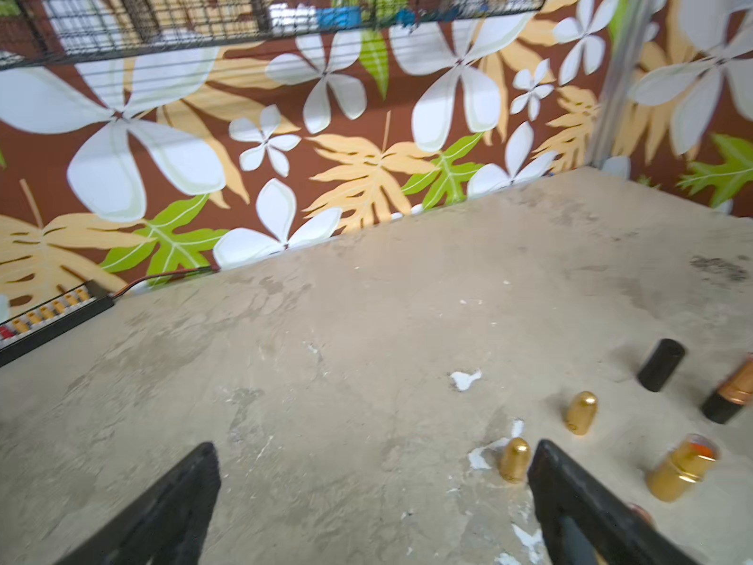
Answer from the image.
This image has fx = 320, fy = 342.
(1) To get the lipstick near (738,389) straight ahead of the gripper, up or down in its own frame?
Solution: down
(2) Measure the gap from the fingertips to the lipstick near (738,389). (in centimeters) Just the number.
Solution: 32.8
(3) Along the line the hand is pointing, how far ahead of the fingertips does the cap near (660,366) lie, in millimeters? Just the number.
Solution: 158
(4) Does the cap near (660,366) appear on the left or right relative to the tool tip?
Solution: right
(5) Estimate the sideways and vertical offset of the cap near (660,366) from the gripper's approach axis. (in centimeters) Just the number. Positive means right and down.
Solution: [25.1, 10.4]
